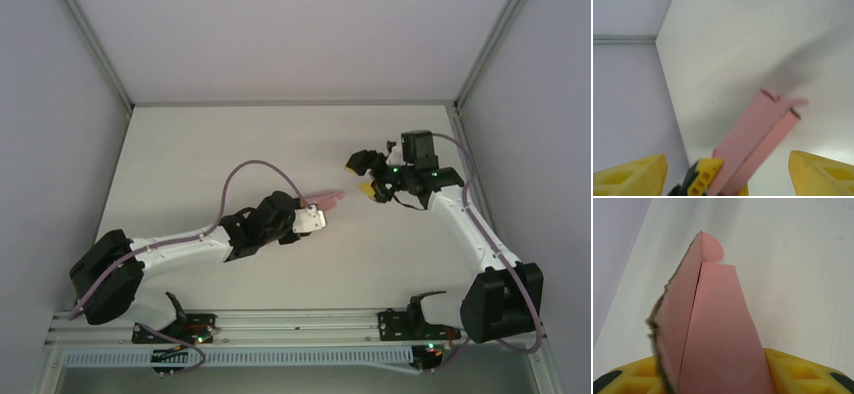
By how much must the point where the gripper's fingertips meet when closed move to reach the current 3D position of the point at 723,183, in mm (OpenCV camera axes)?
(-2, 62, 87)

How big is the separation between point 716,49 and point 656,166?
0.348m

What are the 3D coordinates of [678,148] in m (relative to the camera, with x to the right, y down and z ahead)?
(-0.210, 0.234, 0.732)

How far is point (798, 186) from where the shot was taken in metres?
0.084

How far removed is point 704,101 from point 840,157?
37.3cm

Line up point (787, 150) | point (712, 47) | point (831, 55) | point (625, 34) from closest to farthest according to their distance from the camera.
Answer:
point (831, 55), point (787, 150), point (712, 47), point (625, 34)

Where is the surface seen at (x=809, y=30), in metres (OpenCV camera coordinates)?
(0.117, -0.092, 0.215)

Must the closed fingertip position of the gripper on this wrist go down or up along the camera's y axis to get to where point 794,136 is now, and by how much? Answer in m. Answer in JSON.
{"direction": "down", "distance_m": 0.032}

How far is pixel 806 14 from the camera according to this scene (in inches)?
8.44

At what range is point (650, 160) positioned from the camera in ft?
0.263

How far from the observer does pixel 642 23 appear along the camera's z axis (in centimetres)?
64.5

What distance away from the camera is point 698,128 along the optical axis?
596mm

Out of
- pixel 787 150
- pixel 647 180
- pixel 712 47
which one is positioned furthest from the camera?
pixel 712 47

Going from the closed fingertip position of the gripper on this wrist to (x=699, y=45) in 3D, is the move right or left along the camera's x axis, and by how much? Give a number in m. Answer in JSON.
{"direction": "left", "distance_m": 0.070}

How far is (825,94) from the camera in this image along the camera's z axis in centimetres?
21.8

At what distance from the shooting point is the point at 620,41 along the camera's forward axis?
0.688m

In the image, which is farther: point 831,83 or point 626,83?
point 626,83

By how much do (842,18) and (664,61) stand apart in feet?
2.269

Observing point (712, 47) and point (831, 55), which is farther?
point (712, 47)

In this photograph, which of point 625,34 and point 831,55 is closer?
point 831,55

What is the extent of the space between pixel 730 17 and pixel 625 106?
0.572 metres

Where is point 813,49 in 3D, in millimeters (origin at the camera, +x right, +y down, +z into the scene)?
(123, -66, 218)

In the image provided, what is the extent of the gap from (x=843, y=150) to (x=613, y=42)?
2.788ft

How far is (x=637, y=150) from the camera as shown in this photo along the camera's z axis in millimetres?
640

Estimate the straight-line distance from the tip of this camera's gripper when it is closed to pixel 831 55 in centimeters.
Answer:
19.6

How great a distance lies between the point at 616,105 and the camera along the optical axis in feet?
2.094

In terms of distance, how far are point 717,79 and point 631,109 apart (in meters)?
0.454
